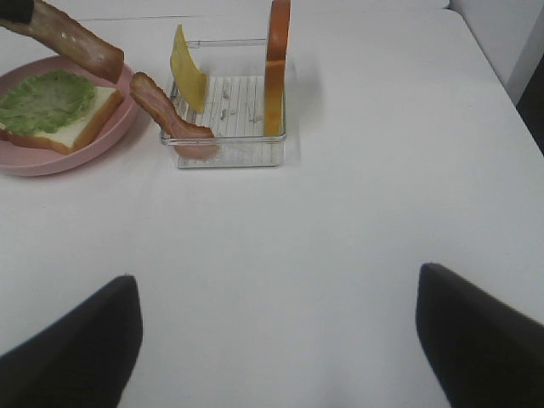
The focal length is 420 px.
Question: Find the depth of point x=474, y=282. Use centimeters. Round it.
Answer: 37

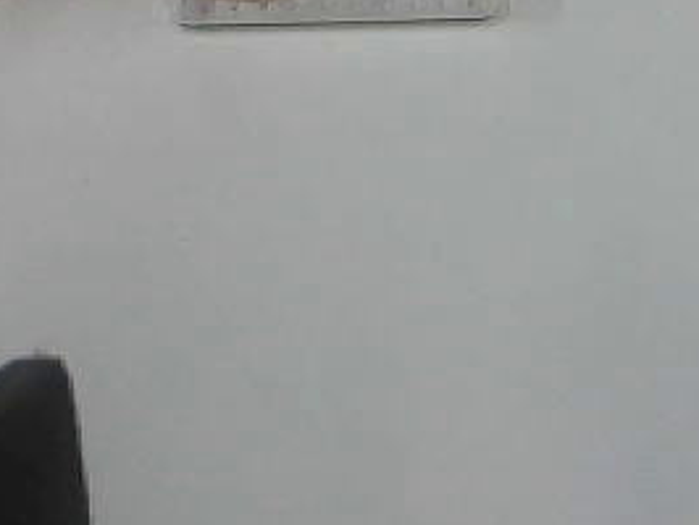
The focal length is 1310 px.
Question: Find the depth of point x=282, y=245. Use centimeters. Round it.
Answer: 42

